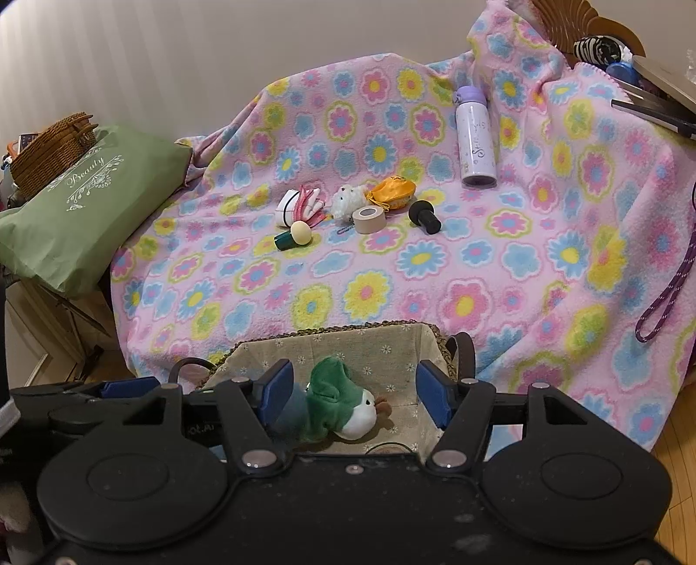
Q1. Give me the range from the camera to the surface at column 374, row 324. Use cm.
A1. Approximately 34.0cm.

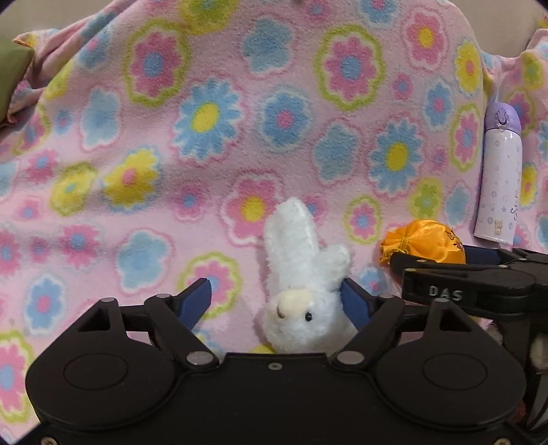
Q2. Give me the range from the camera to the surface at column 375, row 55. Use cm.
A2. Approximately 18.7cm.

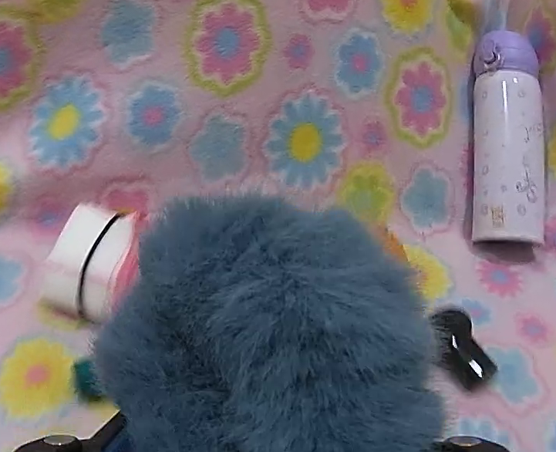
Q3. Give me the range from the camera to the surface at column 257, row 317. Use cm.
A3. Approximately 10.3cm.

